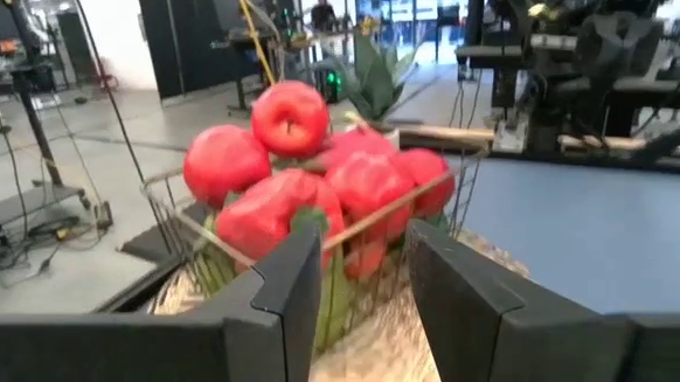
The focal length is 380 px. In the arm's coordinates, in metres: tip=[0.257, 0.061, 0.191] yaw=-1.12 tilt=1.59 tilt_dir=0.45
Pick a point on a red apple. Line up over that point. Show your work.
Red apple: at (290, 109)
Going straight down, the gripper lands: below the picture
Gap right in the picture: about -0.047 m
Gap up in the picture: about 0.267 m
Picture right, in the arm's axes = (cos(yaw), sin(yaw)) = (cos(-1.12), sin(-1.12)) = (0.436, -0.900)
Picture up, in the arm's axes = (-sin(yaw), cos(yaw)) = (0.900, 0.436)
Move = gap right * picture right + gap up * picture up = -0.047 * (0.436, -0.900) + 0.267 * (0.900, 0.436) = (0.220, 0.159) m
Target = tip + move = (0.257, 0.061) + (0.220, 0.159) = (0.477, 0.220) m
Length of the move = sqrt(0.220^2 + 0.159^2) = 0.271 m
Lined up to begin with (within 0.02 m)? 0.271 >= 0.02, so no
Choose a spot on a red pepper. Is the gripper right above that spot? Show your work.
Red pepper: at (252, 222)
Going straight down, the gripper lands: below the picture
Gap right in the picture: about -0.059 m
Gap up in the picture: about 0.108 m
Picture right, in the arm's axes = (cos(yaw), sin(yaw)) = (cos(-1.12), sin(-1.12)) = (0.436, -0.900)
Picture up, in the arm's axes = (-sin(yaw), cos(yaw)) = (0.900, 0.436)
Move = gap right * picture right + gap up * picture up = -0.059 * (0.436, -0.900) + 0.108 * (0.900, 0.436) = (0.071, 0.100) m
Target = tip + move = (0.257, 0.061) + (0.071, 0.100) = (0.328, 0.161) m
Length of the move = sqrt(0.071^2 + 0.100^2) = 0.123 m
Lined up (within 0.02 m)? 0.123 >= 0.02, so no
